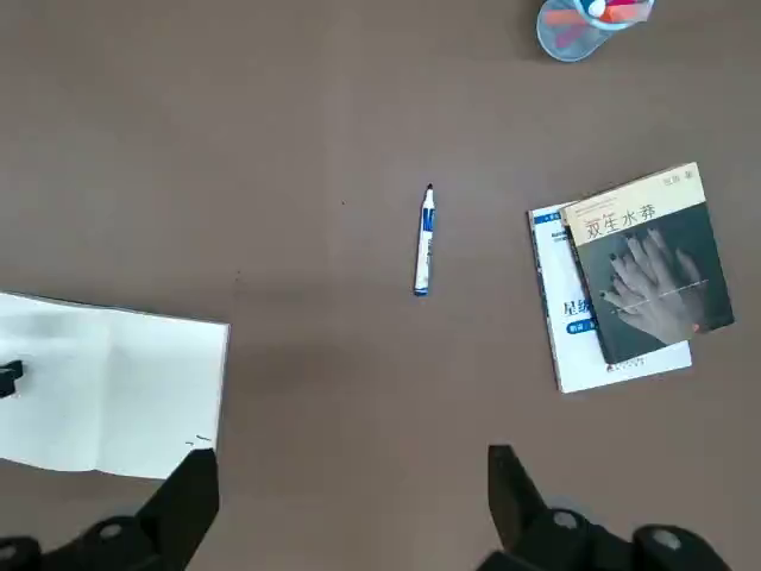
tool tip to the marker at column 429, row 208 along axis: 42 centimetres.
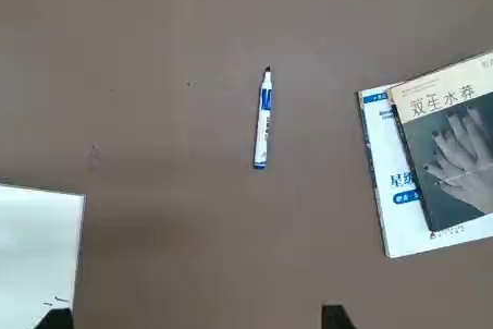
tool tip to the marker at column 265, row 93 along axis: 42 centimetres.
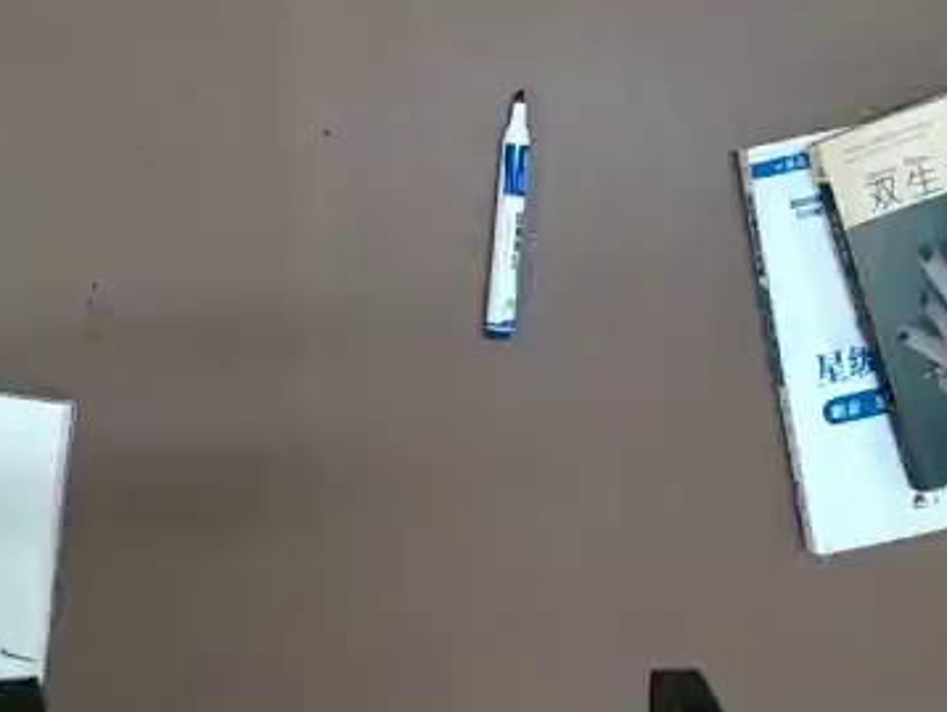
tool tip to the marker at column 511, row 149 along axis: 42 centimetres.
